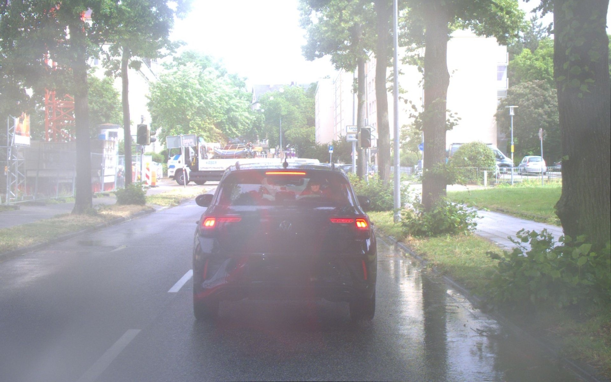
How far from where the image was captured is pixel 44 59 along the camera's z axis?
94.1 ft

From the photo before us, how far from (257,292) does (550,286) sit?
261cm

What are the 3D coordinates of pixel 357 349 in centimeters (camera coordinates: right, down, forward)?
(48, 142, 960)

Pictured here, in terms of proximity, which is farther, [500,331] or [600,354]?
[500,331]

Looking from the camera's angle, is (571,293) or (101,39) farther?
(101,39)

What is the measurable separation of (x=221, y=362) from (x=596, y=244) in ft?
11.7

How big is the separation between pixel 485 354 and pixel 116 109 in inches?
2650

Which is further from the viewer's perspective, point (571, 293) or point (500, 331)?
point (500, 331)

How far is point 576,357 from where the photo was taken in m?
8.38

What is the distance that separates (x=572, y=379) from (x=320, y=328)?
2.24 meters

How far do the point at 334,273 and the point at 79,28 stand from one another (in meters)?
19.6

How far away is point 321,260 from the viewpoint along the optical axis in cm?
982

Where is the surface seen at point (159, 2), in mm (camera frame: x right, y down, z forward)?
(-4164, -5307, 31496)

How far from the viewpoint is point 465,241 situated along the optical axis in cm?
2053

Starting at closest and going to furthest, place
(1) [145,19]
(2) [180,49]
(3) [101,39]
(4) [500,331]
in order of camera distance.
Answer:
1. (4) [500,331]
2. (3) [101,39]
3. (1) [145,19]
4. (2) [180,49]

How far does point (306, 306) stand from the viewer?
9.78m

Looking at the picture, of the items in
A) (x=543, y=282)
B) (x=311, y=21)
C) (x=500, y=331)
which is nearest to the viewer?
(x=543, y=282)

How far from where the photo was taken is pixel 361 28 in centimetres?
4546

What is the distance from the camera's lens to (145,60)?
1471 inches

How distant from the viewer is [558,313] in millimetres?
9654

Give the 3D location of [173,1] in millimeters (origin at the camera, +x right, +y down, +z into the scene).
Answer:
(-3513, -4991, 29525)

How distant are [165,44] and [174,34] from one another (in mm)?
4732

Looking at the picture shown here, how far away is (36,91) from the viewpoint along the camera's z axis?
28.0 meters
